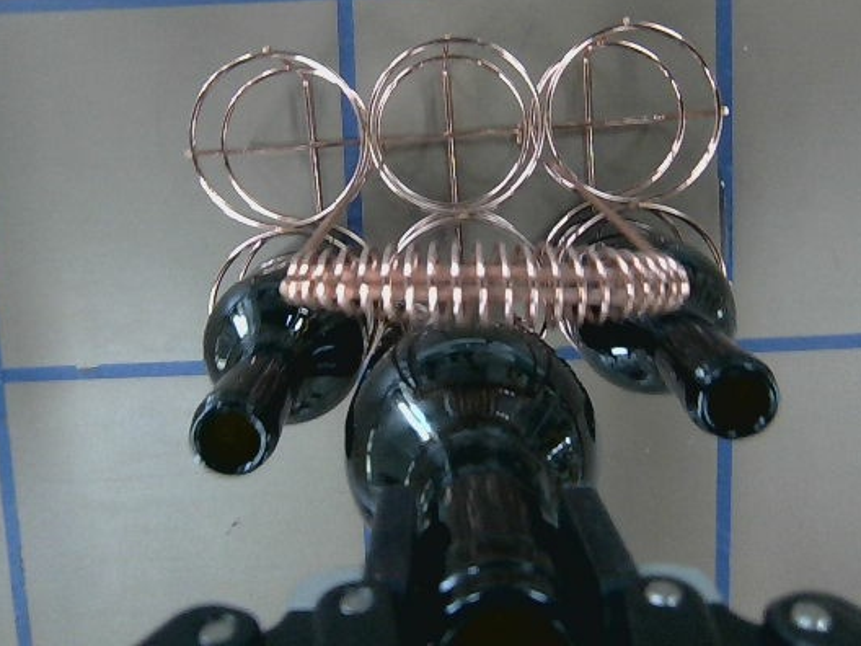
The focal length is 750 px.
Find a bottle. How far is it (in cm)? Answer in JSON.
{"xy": [284, 361], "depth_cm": 27.8}
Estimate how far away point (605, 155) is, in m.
0.480
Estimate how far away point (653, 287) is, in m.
0.170
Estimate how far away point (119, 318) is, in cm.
49.2
